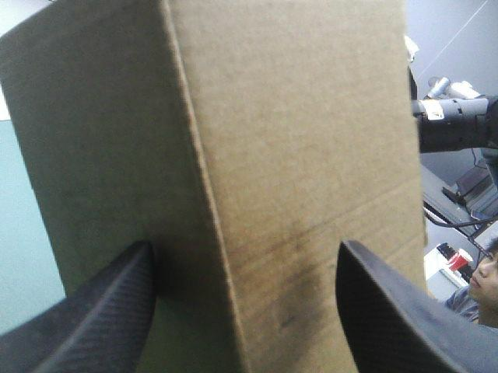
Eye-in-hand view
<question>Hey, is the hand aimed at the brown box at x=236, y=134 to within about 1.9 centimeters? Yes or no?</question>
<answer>no</answer>
